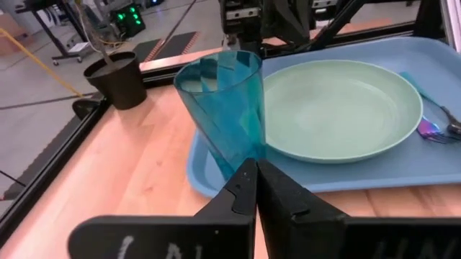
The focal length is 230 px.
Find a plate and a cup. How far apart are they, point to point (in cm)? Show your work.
Plate: at (343, 108), depth ≈ 37.6 cm
Cup: at (218, 81), depth ≈ 28.0 cm
Difference in the image plane ≈ 19.7 cm
Depth difference = 37.6 - 28.0 = 9.6 cm
Straight-line distance = √(difference in the image plane² + depth difference²) = √(19.7² + 9.6²) = 21.9 cm
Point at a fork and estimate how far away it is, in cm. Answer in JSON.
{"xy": [429, 132], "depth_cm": 30.5}
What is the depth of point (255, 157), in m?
0.28
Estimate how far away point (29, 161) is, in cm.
201.5
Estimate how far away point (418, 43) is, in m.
0.45
